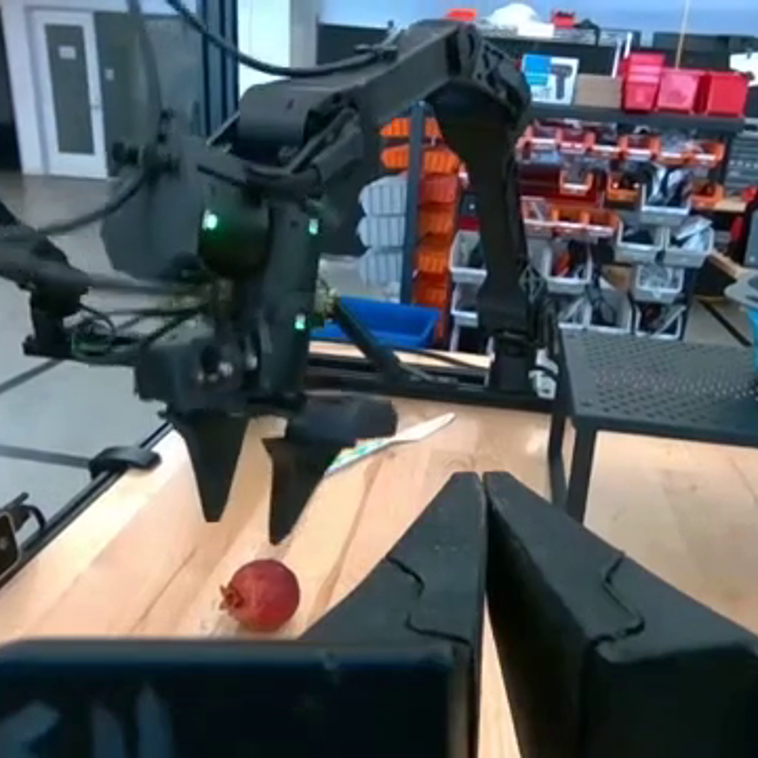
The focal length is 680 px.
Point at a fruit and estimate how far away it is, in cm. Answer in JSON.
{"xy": [262, 592], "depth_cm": 44.3}
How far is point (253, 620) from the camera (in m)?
0.441
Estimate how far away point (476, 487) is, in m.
0.097
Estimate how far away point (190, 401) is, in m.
0.371
